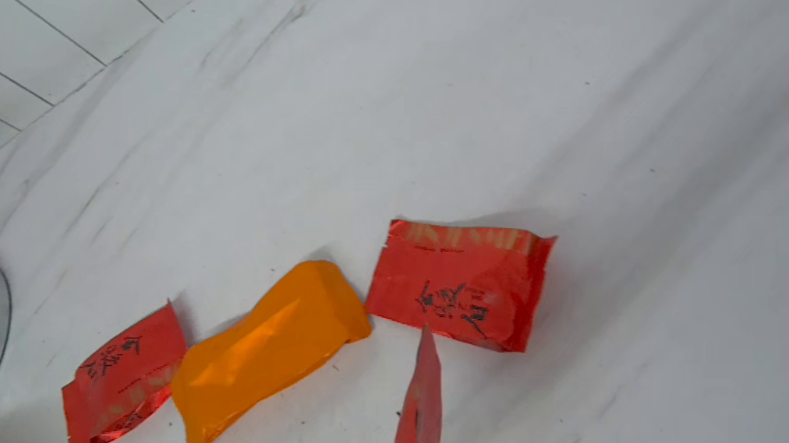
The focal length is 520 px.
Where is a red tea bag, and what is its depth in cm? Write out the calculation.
Location: (119, 389)
Edges: (66, 422), (184, 340)
Apparent size = √((184 − 66)² + (422 − 340)²) = 144 px
True size ≈ 10.2 cm
Depth = focal length × true size ÷ apparent size = 520 × 10.2 ÷ 144 = 36.8 cm
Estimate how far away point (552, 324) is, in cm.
26.0
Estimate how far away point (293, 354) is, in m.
0.293
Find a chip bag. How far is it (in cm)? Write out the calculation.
Location: (306, 318)
Edges: (179, 410), (350, 288)
Apparent size = √((350 − 179)² + (410 − 288)²) = 210 px
True size ≈ 12.6 cm
Depth = focal length × true size ÷ apparent size = 520 × 12.6 ÷ 210 = 31.2 cm
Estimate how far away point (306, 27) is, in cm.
39.9
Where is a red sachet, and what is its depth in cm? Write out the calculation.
Location: (457, 279)
Edges: (443, 335), (473, 227)
Apparent size = √((473 − 443)² + (335 − 227)²) = 112 px
True size ≈ 5.7 cm
Depth = focal length × true size ÷ apparent size = 520 × 5.7 ÷ 112 = 26.5 cm
